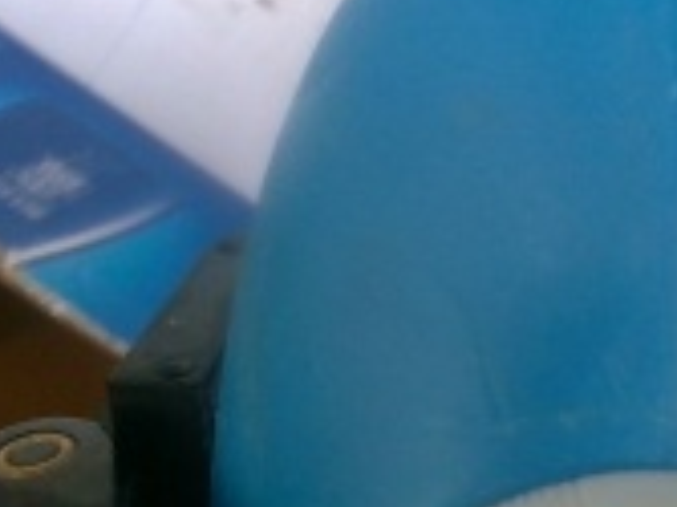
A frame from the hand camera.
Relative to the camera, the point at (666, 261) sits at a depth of 6.4 cm.
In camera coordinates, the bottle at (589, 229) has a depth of 6.6 cm.
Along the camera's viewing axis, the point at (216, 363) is 8.3 cm out.
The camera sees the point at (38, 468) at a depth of 7.3 cm.
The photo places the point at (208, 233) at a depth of 34.0 cm.
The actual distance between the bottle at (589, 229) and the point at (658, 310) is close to 0.8 cm.
